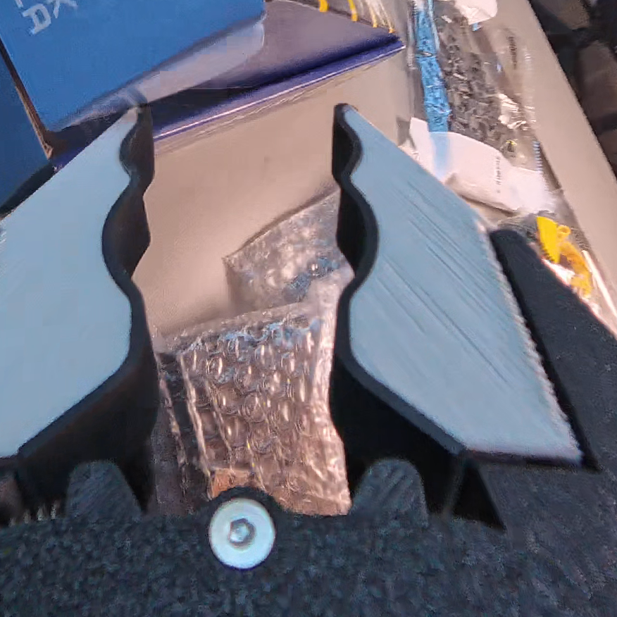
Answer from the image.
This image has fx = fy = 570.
**i need the depth for the spot at (393, 518)
Use millimetres.**
60 mm.

**Estimate the camera's range to the spot at (298, 188). Use millimetres.**
303 mm.

**Give the depth of the spot at (58, 213) relative to the camera. Use millimetres.**
92 mm.

